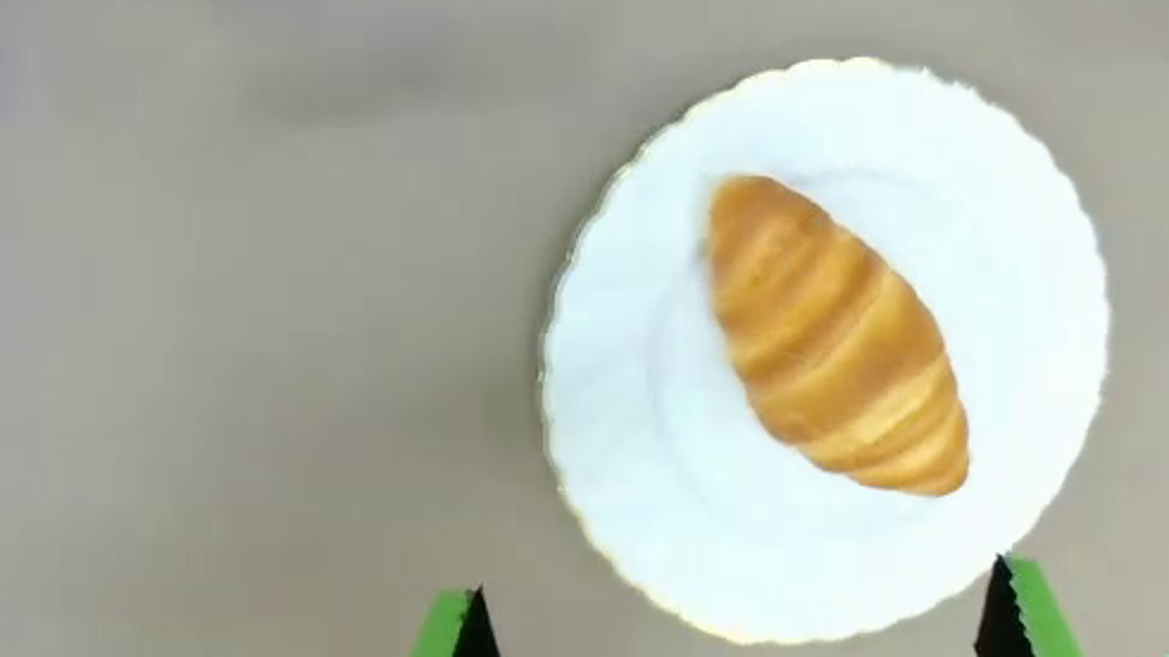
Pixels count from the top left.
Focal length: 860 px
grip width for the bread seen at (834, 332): 2.7 inches
